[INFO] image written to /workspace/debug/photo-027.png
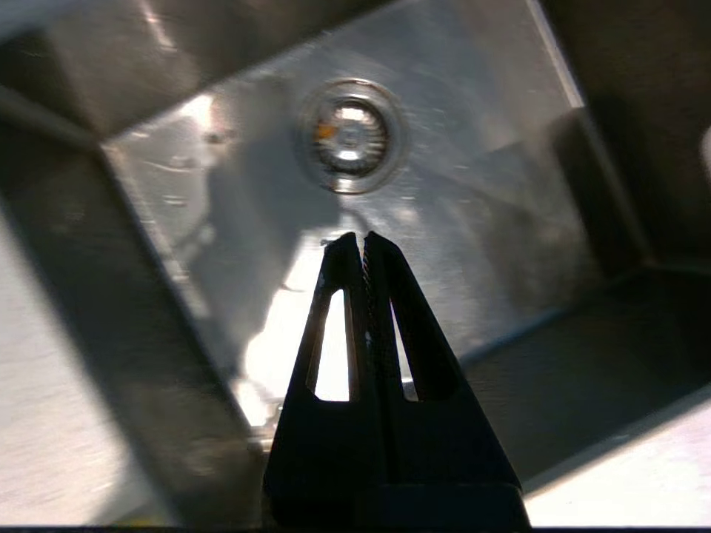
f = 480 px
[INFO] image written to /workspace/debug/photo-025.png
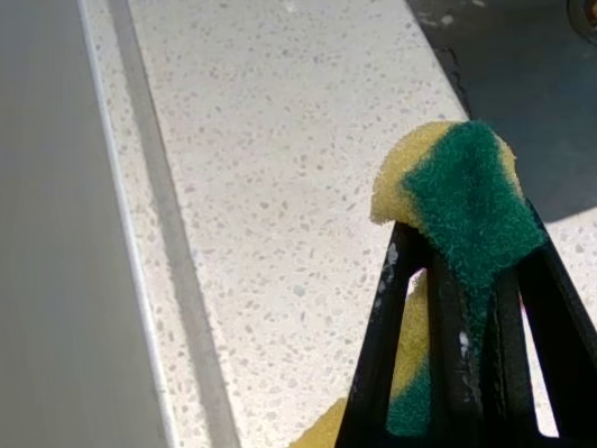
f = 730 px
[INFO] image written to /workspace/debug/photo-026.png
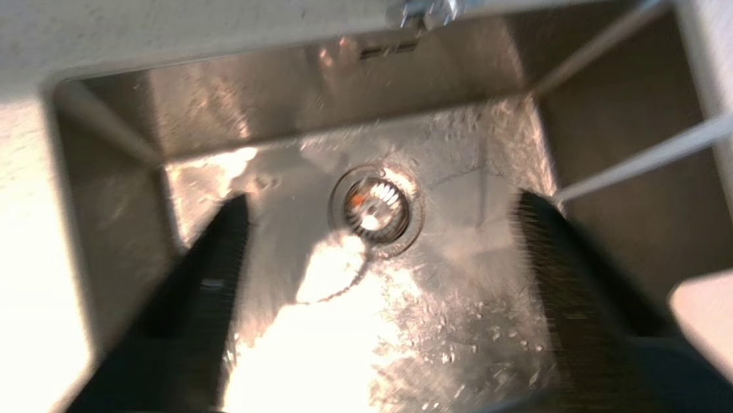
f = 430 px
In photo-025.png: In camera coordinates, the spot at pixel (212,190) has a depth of 0.38 meters.
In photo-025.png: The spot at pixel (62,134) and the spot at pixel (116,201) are 0.04 meters apart.
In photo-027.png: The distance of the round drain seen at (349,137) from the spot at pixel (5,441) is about 0.39 meters.
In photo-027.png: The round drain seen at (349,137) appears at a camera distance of 0.50 meters.
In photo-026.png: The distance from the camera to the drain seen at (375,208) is 0.52 meters.
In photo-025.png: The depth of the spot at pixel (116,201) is 0.34 meters.
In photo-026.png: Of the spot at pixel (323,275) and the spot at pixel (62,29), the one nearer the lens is the spot at pixel (62,29).
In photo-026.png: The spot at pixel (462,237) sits 0.54 meters from the camera.
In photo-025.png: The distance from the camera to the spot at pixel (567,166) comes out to 0.57 meters.
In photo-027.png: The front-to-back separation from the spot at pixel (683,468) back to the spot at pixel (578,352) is 0.10 meters.
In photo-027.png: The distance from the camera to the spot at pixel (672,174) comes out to 0.44 meters.
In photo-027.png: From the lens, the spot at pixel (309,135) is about 0.49 meters away.
